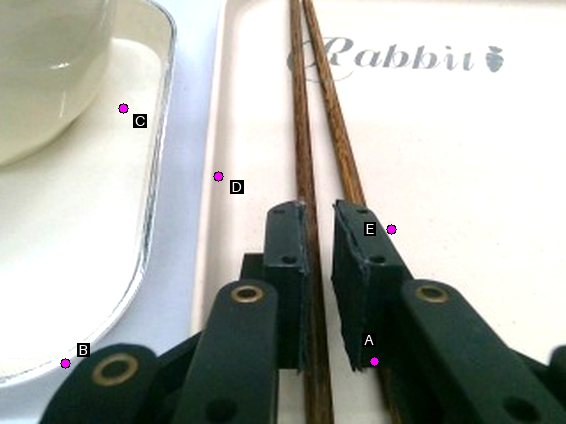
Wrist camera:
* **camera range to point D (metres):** 0.117
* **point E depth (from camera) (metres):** 0.109
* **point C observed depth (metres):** 0.150
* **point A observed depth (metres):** 0.075
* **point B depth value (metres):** 0.089
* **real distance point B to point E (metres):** 0.090
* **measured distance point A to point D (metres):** 0.069
